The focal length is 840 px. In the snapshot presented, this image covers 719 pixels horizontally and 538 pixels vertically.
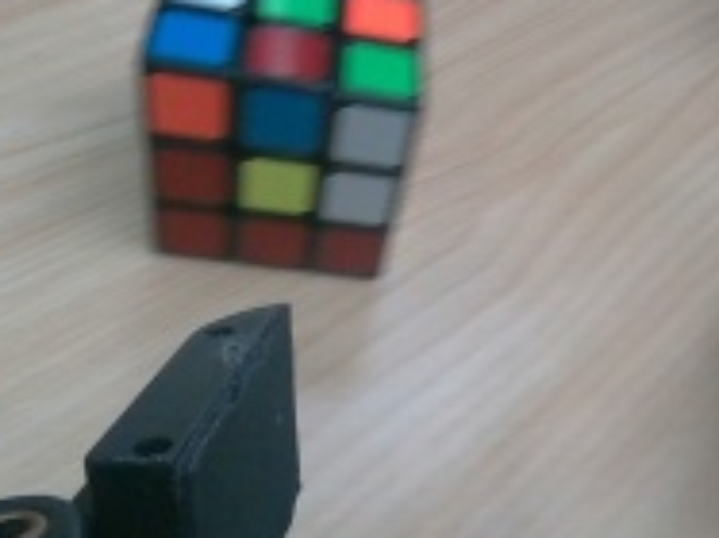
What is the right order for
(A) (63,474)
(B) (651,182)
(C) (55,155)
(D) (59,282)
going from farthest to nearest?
(B) (651,182)
(C) (55,155)
(D) (59,282)
(A) (63,474)

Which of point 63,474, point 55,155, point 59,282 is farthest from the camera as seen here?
point 55,155

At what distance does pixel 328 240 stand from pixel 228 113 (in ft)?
0.134

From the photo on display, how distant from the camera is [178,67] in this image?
0.554ft

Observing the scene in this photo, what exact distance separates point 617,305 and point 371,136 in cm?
8.8

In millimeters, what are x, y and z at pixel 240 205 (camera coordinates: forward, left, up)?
(195, 26, 14)

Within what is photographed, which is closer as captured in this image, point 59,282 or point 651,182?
point 59,282

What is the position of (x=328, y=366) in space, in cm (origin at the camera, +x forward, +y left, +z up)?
(19.6, 0.7, -2.3)

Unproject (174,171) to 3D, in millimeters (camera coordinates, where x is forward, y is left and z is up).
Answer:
(187, 39, 21)

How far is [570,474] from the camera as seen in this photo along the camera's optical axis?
18.6cm

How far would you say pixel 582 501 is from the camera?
0.182m

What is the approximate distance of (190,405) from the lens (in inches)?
3.14

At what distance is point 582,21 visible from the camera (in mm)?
308

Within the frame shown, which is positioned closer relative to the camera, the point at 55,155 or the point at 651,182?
the point at 55,155

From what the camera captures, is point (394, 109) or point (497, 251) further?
point (497, 251)

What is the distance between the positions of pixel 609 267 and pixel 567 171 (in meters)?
0.038

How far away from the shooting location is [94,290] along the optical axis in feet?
0.659

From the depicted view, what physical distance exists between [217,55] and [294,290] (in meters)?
0.062

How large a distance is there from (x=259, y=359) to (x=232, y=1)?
11.1 centimetres

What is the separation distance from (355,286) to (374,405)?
1.37 inches

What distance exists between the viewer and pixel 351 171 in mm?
186

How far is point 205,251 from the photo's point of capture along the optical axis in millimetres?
208

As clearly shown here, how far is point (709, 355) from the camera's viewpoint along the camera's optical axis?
21.5 centimetres
